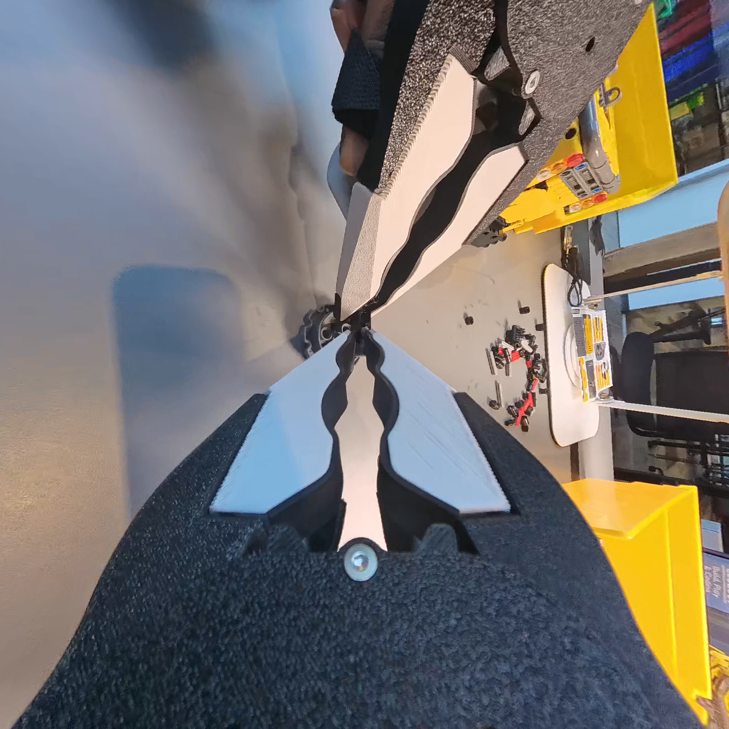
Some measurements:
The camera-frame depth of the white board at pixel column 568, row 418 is 387 mm.
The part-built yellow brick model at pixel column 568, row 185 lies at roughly 208 mm from the camera.
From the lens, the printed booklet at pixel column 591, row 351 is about 431 mm away.
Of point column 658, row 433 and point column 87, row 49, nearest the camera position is point column 87, row 49.
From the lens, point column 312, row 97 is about 186 mm away.
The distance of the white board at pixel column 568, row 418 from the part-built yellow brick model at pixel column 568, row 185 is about 287 mm.
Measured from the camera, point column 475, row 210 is 137 mm away.
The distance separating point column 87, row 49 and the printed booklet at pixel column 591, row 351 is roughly 540 mm.
